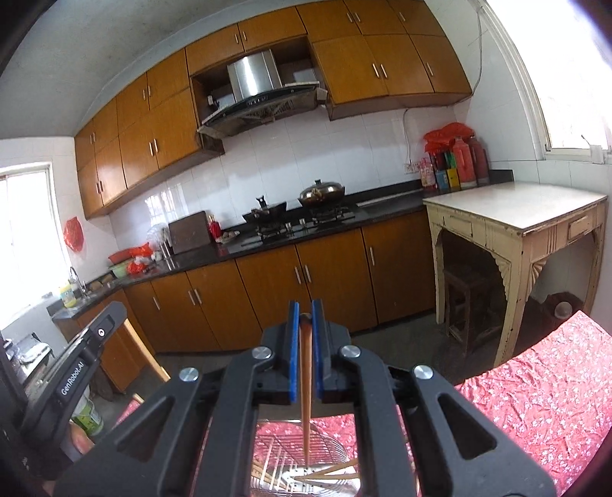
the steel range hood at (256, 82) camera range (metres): 1.29
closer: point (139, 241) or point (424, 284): point (424, 284)
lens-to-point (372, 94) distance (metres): 1.21
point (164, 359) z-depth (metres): 1.62
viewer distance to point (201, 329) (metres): 1.54
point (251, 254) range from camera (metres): 1.35
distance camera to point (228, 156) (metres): 1.75
